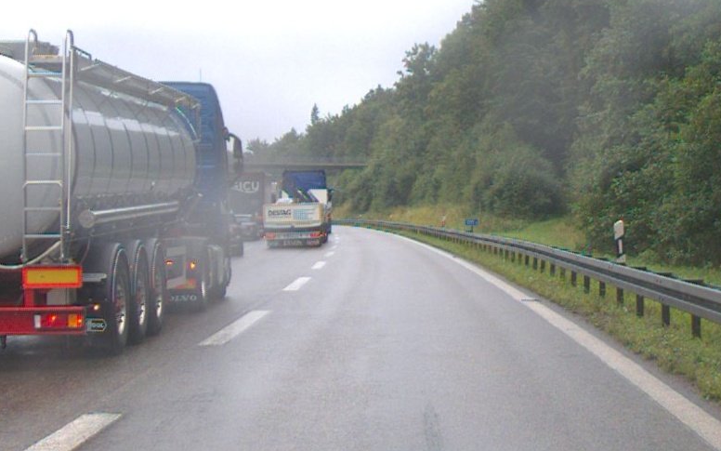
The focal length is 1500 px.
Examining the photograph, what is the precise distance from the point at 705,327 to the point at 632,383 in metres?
3.72

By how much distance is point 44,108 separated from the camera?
14796 millimetres

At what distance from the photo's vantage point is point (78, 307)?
14.5m

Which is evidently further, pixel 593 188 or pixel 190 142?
pixel 593 188

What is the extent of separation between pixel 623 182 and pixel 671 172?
2989 millimetres

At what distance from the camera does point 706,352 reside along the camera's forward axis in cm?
1421

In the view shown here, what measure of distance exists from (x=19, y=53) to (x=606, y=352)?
6.82 metres

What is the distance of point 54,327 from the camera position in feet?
47.4

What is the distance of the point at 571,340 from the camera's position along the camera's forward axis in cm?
1780

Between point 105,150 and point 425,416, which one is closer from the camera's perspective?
point 425,416

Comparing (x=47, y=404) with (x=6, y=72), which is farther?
(x=6, y=72)

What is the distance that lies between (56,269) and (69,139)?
4.04 ft

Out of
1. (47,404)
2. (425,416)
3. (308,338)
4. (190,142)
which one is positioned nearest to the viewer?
(425,416)

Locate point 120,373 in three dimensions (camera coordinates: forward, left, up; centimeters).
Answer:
(1454, 230, -135)

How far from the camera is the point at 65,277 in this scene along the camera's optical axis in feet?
47.7

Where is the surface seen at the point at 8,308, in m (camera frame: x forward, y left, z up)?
(16.17, 3.74, -0.83)

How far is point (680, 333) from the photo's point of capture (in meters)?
17.4

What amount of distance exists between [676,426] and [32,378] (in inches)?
266

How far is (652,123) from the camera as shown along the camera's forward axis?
4632 cm

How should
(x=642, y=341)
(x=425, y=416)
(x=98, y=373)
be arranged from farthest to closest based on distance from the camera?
(x=642, y=341)
(x=98, y=373)
(x=425, y=416)

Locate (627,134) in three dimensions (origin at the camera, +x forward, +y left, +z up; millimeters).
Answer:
(49120, -8803, 2867)

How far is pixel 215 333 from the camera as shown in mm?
19140

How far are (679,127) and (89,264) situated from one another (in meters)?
32.8
